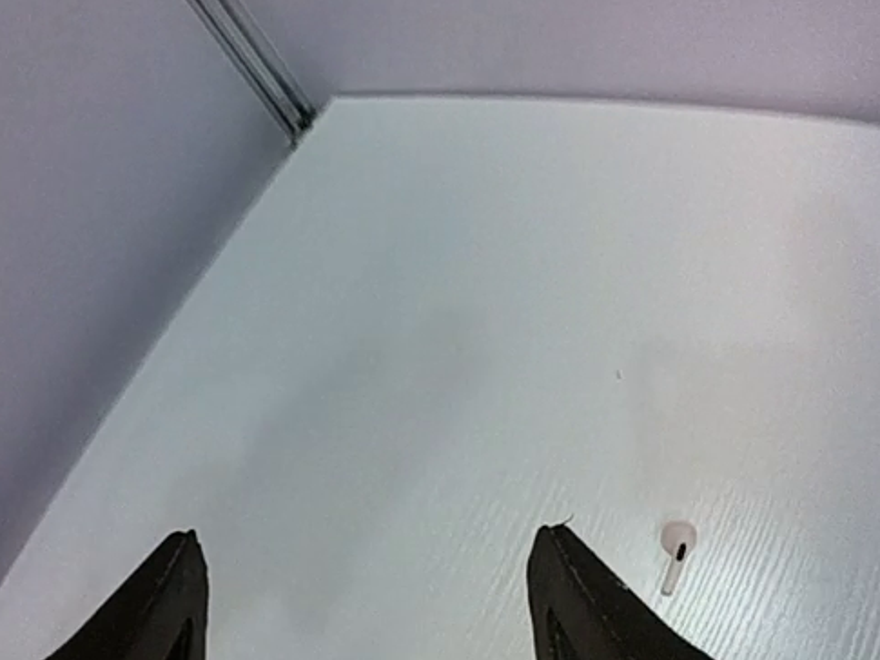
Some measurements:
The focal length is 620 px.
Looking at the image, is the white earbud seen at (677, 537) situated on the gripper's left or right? right
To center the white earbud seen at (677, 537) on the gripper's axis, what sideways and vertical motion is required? right: 140 millimeters and down: 127 millimeters
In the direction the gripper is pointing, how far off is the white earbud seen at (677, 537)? 91 millimeters
